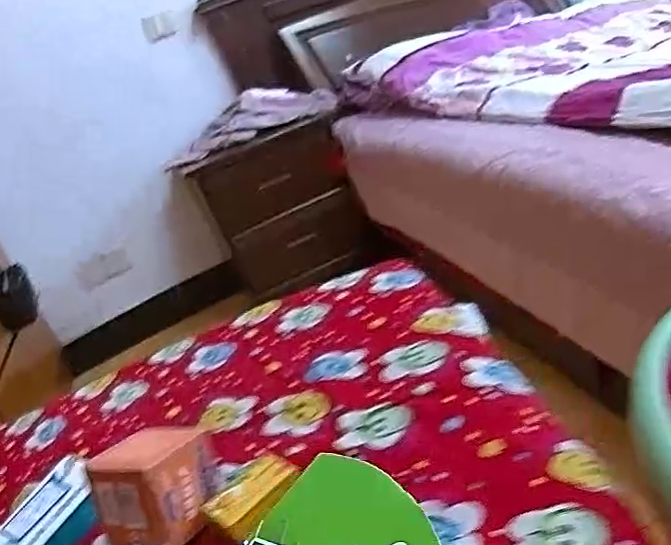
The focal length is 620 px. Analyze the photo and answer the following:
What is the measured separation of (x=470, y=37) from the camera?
1.729 m

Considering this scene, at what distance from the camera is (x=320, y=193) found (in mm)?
1811

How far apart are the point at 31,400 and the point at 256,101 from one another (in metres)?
1.070

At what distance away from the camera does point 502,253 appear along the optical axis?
1165mm

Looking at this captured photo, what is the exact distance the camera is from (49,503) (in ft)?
1.029

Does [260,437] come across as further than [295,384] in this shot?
No

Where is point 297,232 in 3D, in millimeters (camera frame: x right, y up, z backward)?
(-107, 118, -1814)

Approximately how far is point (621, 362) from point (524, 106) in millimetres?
599

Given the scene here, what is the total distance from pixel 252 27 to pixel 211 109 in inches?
12.31

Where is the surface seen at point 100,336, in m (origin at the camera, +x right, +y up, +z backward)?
(-0.807, -0.196, -2.032)

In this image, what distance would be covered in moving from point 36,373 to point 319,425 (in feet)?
4.961

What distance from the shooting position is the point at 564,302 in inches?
39.69

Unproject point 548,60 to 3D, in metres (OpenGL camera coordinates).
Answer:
(0.564, 0.603, -1.546)

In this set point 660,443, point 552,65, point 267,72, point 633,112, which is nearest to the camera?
point 660,443

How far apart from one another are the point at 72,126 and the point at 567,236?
155.2cm

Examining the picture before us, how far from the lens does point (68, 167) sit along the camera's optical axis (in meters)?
1.873

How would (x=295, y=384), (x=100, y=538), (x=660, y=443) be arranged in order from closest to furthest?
(x=660, y=443)
(x=100, y=538)
(x=295, y=384)

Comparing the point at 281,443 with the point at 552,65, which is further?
the point at 552,65

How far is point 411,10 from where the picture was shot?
198.9 cm

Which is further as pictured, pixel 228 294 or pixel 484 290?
pixel 228 294

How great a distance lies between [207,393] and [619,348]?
72.0 centimetres

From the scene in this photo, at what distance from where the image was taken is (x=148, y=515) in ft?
0.812

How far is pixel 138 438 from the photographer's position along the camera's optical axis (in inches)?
11.30
